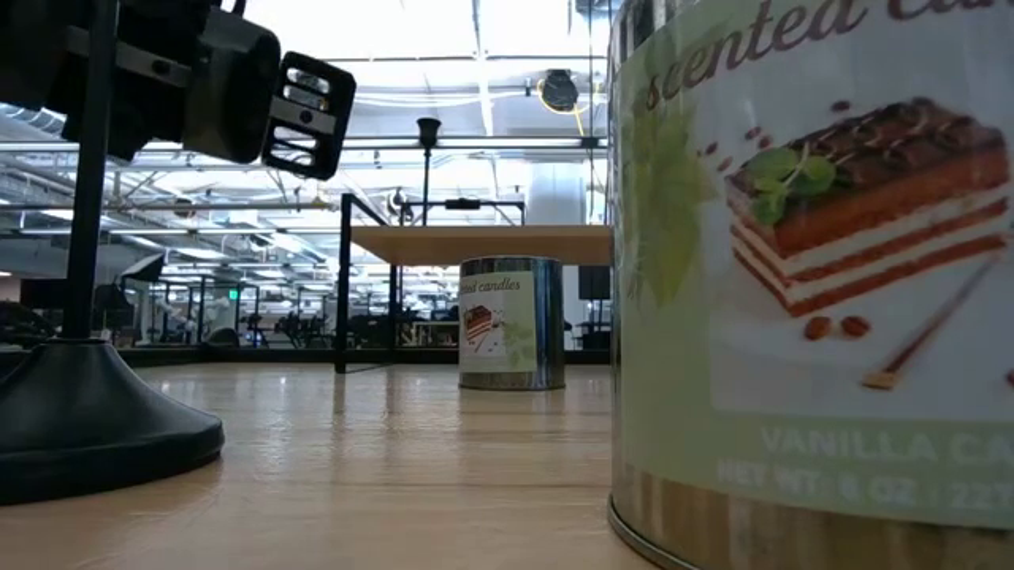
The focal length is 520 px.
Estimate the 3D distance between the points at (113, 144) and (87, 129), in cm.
1.4
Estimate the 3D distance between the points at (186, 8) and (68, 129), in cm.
12.9
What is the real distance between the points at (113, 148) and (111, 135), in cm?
0.7
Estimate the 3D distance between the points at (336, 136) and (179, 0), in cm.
8.6
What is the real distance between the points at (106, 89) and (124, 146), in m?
0.120
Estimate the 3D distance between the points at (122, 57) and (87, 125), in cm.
12.8
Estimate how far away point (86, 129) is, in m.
0.300
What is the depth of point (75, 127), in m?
0.297
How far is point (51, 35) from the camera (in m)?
0.195
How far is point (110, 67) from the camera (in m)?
0.217
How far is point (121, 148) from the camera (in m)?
0.311
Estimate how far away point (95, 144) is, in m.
0.305
